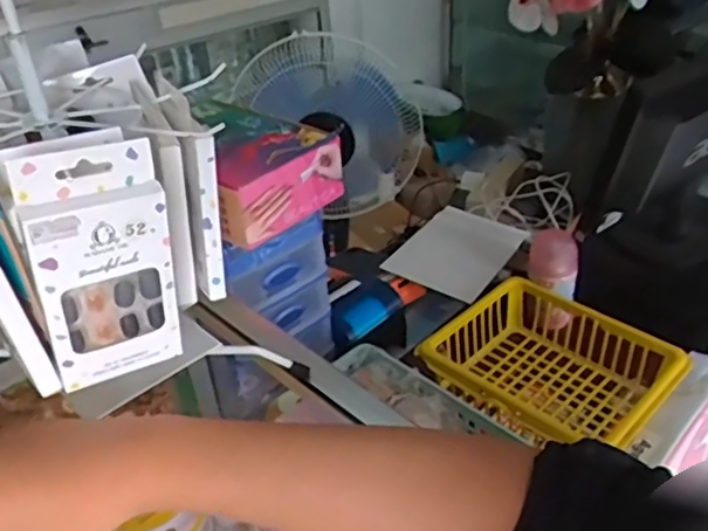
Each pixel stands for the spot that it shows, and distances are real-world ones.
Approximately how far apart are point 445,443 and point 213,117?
19.66 inches

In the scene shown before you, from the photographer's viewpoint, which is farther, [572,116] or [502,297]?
[572,116]

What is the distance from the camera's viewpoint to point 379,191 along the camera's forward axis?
8.062 ft

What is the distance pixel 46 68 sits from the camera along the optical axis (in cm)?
46.0

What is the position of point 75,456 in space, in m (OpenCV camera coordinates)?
(-0.143, 0.099, 0.357)

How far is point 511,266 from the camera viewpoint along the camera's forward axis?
1.009 meters

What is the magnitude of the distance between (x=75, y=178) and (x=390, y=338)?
582 mm

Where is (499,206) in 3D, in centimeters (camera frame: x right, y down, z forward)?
(22.7, -9.2, 104.1)

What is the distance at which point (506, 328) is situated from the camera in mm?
893

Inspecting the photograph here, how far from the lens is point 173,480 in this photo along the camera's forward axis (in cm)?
36.5

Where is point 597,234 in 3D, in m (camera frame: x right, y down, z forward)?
(0.317, -0.040, 0.858)

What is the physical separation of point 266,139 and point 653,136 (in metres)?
0.440

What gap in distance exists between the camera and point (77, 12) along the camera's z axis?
5.928 feet

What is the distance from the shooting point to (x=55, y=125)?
16.11 inches

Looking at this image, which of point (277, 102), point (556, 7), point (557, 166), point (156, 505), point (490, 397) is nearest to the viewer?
point (156, 505)

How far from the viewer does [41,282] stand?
1.162 feet

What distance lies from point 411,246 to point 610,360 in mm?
304

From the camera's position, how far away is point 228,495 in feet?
1.206

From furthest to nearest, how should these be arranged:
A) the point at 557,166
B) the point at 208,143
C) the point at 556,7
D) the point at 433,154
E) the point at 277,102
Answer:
the point at 433,154, the point at 277,102, the point at 557,166, the point at 556,7, the point at 208,143

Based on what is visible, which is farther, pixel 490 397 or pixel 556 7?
pixel 556 7

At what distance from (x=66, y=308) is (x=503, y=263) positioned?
0.720m

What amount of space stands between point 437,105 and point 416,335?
2.012 meters
